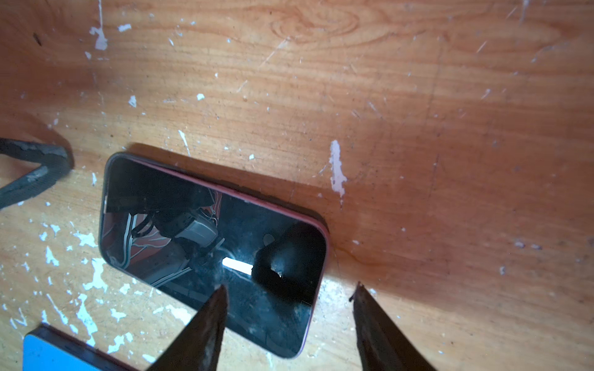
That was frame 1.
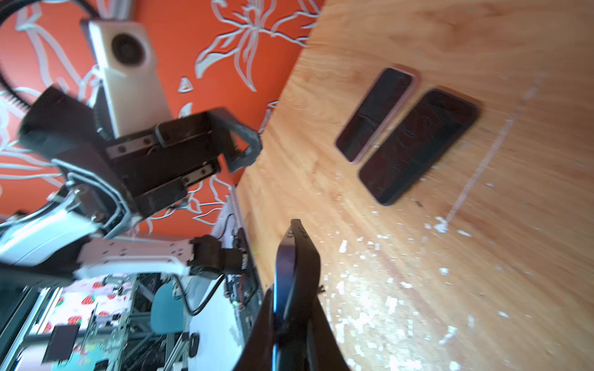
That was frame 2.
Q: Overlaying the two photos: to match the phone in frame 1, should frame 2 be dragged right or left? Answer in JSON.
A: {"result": "left"}
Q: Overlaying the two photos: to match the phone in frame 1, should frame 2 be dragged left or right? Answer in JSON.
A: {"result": "left"}
